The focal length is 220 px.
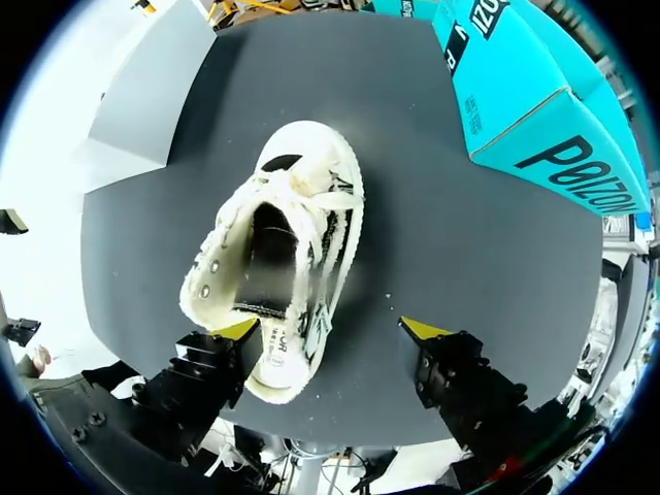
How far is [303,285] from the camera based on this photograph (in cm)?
11.9

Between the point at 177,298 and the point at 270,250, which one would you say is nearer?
the point at 270,250

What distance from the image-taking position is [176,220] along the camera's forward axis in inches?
8.73

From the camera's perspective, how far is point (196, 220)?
0.717ft

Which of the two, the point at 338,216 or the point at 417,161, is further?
the point at 417,161

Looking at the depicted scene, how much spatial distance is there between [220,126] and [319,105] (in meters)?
0.125

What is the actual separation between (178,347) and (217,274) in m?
0.073

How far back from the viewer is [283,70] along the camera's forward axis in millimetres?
210

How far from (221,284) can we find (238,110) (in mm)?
212

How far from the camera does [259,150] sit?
21.1 cm

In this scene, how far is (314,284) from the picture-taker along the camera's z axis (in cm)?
13.2

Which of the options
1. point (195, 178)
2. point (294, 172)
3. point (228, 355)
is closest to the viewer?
point (228, 355)

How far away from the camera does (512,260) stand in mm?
187

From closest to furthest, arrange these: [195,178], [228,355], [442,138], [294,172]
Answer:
[228,355] → [294,172] → [442,138] → [195,178]

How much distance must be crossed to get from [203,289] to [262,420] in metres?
0.232

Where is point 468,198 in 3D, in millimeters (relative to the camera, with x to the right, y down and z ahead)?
(143, -49, 192)

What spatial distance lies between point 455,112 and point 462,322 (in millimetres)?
238

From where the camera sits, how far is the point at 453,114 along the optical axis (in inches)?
7.54

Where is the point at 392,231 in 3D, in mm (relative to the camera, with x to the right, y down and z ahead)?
(57, -13, 200)

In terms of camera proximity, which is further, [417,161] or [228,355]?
[417,161]

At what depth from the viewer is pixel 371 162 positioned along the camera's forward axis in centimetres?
20.1

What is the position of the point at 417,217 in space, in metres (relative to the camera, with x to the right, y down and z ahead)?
(0.082, -0.027, 0.198)

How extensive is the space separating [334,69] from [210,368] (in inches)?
11.82
